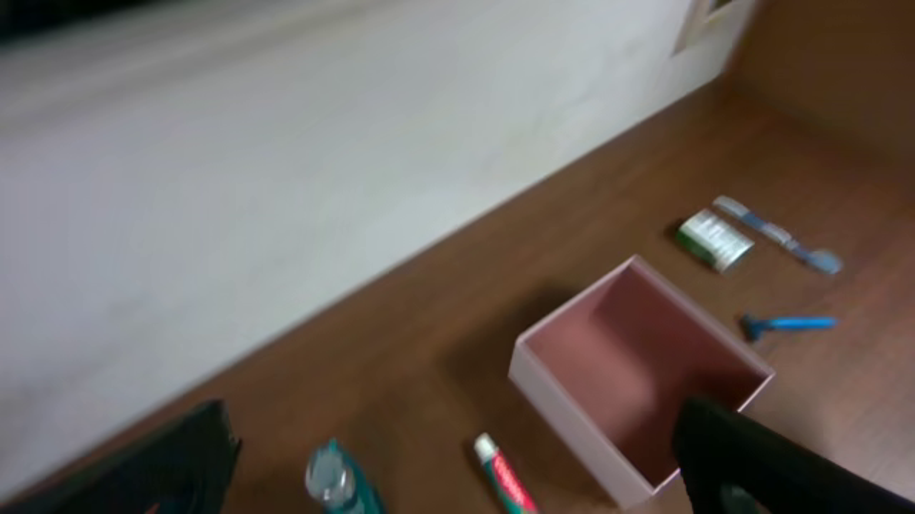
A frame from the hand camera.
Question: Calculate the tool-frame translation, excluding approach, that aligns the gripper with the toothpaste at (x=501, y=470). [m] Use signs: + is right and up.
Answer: [0.045, -0.349]

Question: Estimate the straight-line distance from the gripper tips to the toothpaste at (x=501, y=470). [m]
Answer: 0.446

